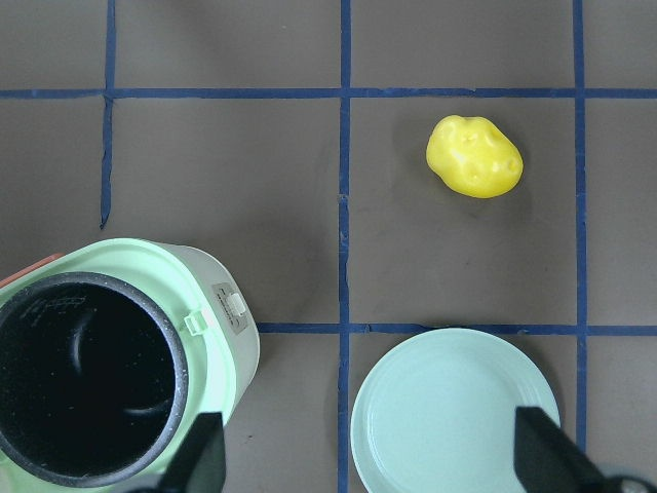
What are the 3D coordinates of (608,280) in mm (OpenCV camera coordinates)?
(279, 38, 484)

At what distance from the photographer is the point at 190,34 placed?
1.626 ft

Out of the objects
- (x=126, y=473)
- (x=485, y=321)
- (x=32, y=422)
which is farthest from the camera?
(x=485, y=321)

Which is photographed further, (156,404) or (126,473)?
(156,404)

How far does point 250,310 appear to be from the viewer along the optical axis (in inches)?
19.24

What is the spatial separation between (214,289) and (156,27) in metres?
0.307

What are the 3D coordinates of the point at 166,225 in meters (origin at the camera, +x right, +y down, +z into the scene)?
(-0.174, -0.019, 0.491)

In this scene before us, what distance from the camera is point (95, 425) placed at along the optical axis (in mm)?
396

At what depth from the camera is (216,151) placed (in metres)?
0.493

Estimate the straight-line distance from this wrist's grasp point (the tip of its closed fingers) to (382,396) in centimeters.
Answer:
32.8

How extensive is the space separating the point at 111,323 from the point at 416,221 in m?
0.307

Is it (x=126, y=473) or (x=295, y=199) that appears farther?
(x=295, y=199)

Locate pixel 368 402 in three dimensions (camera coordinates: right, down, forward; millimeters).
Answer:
(33, 157, 469)

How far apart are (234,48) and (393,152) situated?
19.8 centimetres

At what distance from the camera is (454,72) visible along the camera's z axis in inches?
19.33

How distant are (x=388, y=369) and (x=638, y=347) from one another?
0.843ft

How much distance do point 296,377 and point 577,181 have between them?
1.155 ft

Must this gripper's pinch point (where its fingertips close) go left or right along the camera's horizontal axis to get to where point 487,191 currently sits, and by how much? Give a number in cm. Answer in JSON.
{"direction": "right", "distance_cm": 13.4}

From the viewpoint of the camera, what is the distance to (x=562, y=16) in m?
0.490

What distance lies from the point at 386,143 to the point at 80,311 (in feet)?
1.073

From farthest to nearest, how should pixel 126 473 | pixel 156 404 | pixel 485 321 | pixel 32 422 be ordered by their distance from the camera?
pixel 485 321 → pixel 156 404 → pixel 32 422 → pixel 126 473

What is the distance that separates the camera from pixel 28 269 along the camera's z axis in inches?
13.91

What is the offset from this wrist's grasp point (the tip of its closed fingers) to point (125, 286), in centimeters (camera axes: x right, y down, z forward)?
(-14.9, -3.2, 15.4)

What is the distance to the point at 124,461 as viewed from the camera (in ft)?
1.067

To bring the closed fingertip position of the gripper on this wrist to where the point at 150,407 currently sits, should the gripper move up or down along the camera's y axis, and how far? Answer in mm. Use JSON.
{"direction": "down", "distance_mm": 85}

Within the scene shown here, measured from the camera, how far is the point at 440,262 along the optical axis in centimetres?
48.7

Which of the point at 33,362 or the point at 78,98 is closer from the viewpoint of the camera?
the point at 33,362
